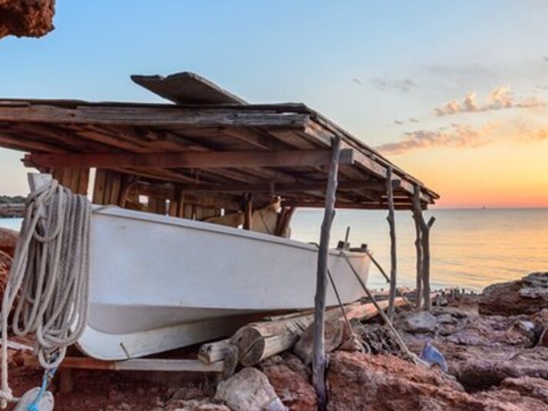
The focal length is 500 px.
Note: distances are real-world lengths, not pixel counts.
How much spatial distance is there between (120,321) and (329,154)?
2453 mm

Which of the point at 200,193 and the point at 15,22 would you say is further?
the point at 200,193

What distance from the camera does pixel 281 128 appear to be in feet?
13.4

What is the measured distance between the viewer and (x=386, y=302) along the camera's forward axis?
33.8 ft

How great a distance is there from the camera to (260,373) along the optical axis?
425 cm

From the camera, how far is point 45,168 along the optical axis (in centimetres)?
611

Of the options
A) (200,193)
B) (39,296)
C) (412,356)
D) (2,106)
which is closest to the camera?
(39,296)

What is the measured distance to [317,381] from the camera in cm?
445

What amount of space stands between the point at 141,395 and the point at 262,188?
12.6 feet

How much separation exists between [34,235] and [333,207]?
9.54 ft

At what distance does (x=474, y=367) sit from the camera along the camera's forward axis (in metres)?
5.27

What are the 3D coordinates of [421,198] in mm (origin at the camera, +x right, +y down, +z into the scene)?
(2715, -129, 8922)

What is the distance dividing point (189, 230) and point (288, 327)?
4.65ft

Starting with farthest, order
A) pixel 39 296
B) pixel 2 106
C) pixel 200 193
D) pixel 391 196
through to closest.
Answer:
pixel 200 193
pixel 391 196
pixel 2 106
pixel 39 296

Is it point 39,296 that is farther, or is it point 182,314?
point 182,314

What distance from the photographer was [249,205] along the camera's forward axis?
29.8 feet

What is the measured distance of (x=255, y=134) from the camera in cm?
466

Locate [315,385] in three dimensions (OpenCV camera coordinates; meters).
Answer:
(0.38, 1.61, 4.43)

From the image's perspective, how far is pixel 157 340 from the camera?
4.74 m

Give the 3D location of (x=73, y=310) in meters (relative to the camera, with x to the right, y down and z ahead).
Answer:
(-1.35, 0.71, 3.47)

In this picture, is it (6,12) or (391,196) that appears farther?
(391,196)

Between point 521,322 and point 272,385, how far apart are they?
461cm

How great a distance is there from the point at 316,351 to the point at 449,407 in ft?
4.32
